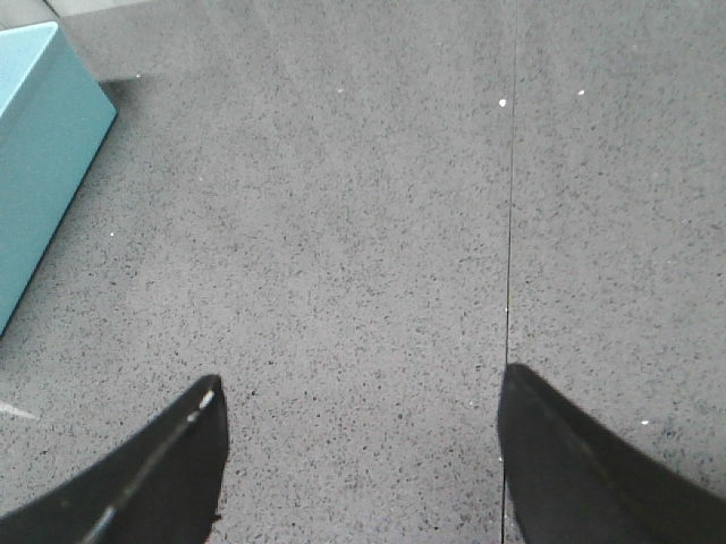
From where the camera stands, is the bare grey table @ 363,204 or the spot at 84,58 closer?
bare grey table @ 363,204
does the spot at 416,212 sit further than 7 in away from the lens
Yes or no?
yes
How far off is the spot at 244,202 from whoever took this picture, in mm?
477
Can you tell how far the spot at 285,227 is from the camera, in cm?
44.9
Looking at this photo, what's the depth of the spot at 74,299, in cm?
47.3
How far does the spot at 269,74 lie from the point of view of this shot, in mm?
561
